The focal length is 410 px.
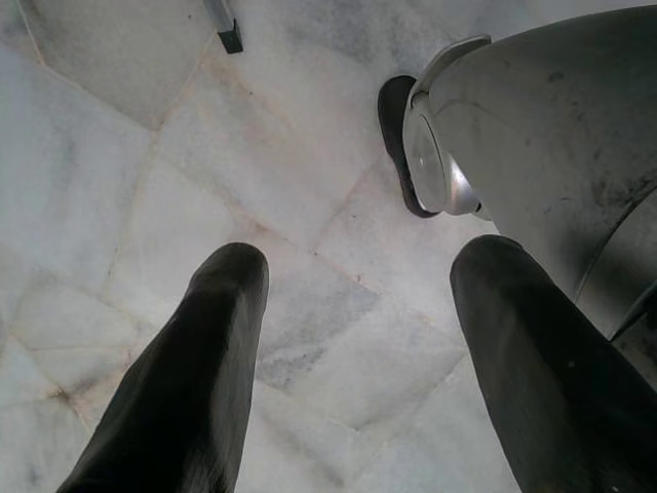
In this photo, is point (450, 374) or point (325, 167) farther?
point (450, 374)

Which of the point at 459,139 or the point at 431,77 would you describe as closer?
the point at 459,139

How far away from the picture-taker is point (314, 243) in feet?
1.946

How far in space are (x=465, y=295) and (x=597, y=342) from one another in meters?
0.033

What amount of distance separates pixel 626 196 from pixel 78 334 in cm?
75.5

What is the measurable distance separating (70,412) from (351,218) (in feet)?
1.978

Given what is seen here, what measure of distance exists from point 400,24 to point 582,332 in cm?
52.7

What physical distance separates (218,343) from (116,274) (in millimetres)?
635

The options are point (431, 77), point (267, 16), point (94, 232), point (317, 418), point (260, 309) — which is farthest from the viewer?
point (317, 418)

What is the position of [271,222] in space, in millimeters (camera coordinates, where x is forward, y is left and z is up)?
(586, 82, 39)

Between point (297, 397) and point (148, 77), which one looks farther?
point (297, 397)

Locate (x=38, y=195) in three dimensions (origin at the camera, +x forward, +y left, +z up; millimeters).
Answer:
(590, 420, 78)

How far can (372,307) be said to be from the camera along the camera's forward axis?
62.9 cm

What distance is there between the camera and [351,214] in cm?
57.8

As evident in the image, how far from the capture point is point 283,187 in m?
0.571

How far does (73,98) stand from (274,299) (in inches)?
15.33

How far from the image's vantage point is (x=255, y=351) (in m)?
0.093

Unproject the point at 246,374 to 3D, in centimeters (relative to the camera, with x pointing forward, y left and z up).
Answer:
(8.0, 1.6, -2.4)

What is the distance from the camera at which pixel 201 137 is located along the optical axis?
55.4cm

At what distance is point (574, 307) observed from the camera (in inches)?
2.73

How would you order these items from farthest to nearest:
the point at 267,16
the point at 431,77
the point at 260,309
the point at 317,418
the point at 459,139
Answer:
the point at 317,418
the point at 267,16
the point at 431,77
the point at 459,139
the point at 260,309

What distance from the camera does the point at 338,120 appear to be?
0.542 m

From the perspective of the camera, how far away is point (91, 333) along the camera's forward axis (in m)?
0.661
